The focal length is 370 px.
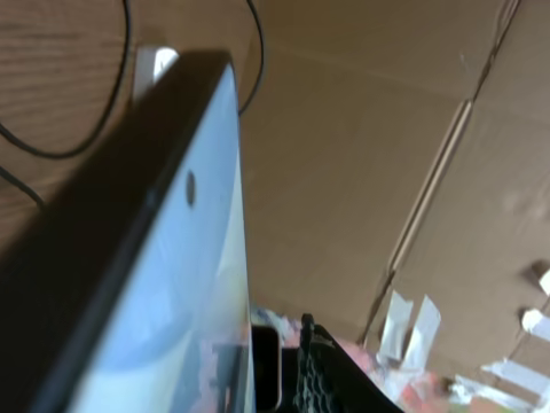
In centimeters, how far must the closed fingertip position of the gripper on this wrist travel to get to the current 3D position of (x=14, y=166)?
28.2

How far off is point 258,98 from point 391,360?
0.702 metres

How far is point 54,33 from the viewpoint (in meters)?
0.280

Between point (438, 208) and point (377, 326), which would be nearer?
point (438, 208)

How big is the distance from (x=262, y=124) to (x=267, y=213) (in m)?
0.205

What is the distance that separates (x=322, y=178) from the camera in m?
0.817

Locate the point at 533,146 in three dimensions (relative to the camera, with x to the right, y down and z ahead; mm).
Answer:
(484, -113, 716)

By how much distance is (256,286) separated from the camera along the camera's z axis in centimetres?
94.1

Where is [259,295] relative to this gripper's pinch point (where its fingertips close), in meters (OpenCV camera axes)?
(-0.035, 0.192, 0.853)

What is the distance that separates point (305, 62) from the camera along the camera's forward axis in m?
0.753

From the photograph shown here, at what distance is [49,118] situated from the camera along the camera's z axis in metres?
0.302

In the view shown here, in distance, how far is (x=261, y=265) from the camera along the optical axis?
917 millimetres

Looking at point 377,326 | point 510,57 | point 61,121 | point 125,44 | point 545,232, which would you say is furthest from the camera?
point 377,326

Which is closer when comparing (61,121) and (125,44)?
(61,121)

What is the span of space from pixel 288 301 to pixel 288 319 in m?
0.055

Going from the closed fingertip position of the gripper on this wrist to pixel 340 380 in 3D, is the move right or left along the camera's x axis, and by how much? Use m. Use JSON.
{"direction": "right", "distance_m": 0.017}

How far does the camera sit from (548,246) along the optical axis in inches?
30.16

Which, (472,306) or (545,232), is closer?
(545,232)

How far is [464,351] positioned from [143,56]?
90.5cm

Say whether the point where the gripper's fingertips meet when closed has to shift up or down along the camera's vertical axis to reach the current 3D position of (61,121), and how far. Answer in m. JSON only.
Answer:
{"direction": "up", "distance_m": 0.109}

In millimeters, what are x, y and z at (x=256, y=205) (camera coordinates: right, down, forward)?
(-45, -1, 871)

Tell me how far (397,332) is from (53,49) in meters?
0.878

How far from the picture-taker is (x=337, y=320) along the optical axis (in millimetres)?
921

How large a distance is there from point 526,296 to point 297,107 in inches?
24.73

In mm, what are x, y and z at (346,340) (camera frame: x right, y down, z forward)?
(178, 333, 935)

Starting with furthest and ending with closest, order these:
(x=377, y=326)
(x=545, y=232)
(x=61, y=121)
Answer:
(x=377, y=326) → (x=545, y=232) → (x=61, y=121)

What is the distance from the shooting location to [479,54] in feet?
2.259
